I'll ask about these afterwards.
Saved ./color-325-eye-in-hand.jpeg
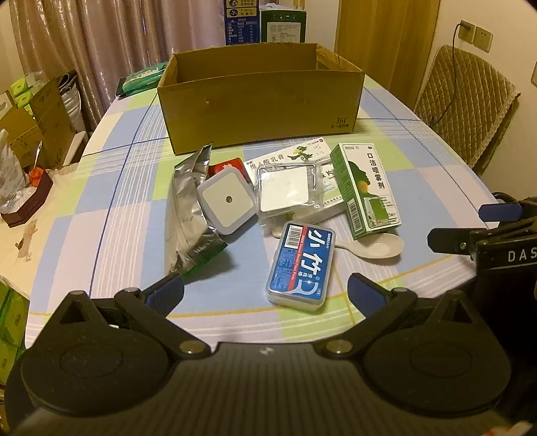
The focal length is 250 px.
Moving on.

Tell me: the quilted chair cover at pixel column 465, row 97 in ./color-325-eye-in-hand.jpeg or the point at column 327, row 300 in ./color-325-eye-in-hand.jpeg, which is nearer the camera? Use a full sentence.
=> Of the quilted chair cover at pixel column 465, row 97 in ./color-325-eye-in-hand.jpeg and the point at column 327, row 300 in ./color-325-eye-in-hand.jpeg, the camera is closer to the point at column 327, row 300 in ./color-325-eye-in-hand.jpeg.
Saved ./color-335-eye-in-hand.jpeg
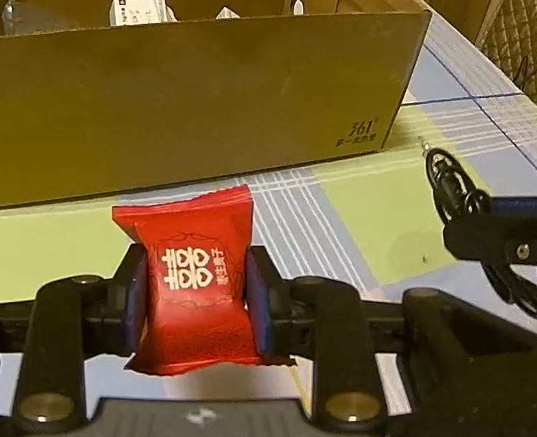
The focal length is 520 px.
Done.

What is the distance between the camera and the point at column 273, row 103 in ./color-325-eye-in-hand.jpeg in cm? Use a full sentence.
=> By my estimate, the point at column 273, row 103 in ./color-325-eye-in-hand.jpeg is 37.2 cm from the camera.
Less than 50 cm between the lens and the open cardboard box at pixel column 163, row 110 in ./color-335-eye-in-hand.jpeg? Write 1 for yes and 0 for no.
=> 1
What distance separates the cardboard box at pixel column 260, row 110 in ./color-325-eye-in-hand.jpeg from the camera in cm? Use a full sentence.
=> Seen from the camera, the cardboard box at pixel column 260, row 110 in ./color-325-eye-in-hand.jpeg lies at a depth of 37.8 cm.
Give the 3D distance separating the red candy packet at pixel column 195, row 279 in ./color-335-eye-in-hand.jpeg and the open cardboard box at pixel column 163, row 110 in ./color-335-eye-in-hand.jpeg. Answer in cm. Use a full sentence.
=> In the real scene, the red candy packet at pixel column 195, row 279 in ./color-335-eye-in-hand.jpeg and the open cardboard box at pixel column 163, row 110 in ./color-335-eye-in-hand.jpeg are separated by 18.3 cm, point to point.
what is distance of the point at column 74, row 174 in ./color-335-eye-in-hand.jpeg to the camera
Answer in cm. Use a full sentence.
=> The point at column 74, row 174 in ./color-335-eye-in-hand.jpeg has a depth from the camera of 31.7 cm.
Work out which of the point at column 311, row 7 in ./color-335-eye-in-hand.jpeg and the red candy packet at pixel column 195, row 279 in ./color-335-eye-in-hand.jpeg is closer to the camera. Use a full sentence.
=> Comparing how far the point at column 311, row 7 in ./color-335-eye-in-hand.jpeg and the red candy packet at pixel column 195, row 279 in ./color-335-eye-in-hand.jpeg are from the camera, the nearer is the red candy packet at pixel column 195, row 279 in ./color-335-eye-in-hand.jpeg.
